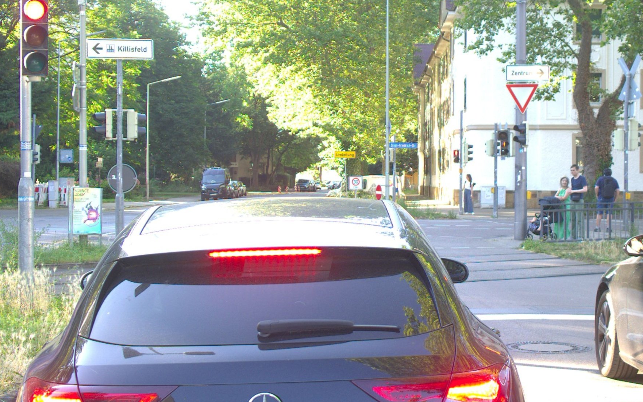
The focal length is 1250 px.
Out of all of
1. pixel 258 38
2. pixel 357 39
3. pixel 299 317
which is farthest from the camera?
pixel 258 38

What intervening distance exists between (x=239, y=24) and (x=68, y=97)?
9810 millimetres

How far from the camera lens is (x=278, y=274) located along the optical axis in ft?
13.6

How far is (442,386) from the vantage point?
3.71 metres

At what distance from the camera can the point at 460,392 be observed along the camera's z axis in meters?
3.77

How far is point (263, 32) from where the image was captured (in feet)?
220

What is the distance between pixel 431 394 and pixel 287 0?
59192mm

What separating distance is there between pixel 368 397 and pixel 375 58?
5861cm

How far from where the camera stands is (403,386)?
3.69m

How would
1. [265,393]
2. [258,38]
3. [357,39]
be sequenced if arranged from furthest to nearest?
[258,38]
[357,39]
[265,393]

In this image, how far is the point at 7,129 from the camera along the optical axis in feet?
197

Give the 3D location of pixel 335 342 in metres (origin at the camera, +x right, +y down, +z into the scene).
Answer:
(0.04, 0.42, 3.76)

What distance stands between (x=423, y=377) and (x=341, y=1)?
62.4 meters

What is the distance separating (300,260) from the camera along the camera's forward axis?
12.9 feet

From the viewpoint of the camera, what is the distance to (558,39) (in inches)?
1867

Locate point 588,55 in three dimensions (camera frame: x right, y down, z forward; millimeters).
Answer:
(10015, -5422, 46919)

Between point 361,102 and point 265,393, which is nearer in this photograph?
point 265,393

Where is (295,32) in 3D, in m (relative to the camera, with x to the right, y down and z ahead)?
(-1.31, -8.36, 62.51)

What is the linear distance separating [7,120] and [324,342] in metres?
57.1

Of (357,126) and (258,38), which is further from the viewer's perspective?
(258,38)

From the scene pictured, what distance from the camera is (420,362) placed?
3760 mm

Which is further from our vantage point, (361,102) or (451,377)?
(361,102)

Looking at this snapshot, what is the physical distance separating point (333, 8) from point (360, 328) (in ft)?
192
